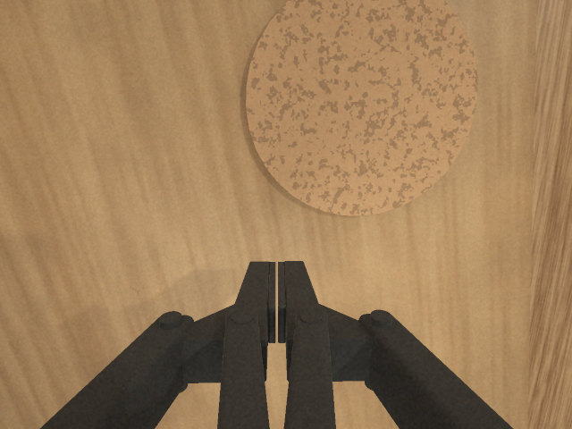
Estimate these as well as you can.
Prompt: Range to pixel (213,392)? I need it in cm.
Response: approx. 16.6cm

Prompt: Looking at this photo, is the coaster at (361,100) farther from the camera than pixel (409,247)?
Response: no

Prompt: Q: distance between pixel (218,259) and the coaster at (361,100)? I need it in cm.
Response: approx. 8.6cm

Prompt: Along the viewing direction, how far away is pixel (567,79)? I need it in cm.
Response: approx. 13.8cm

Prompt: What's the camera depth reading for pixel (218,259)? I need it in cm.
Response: approx. 14.8cm

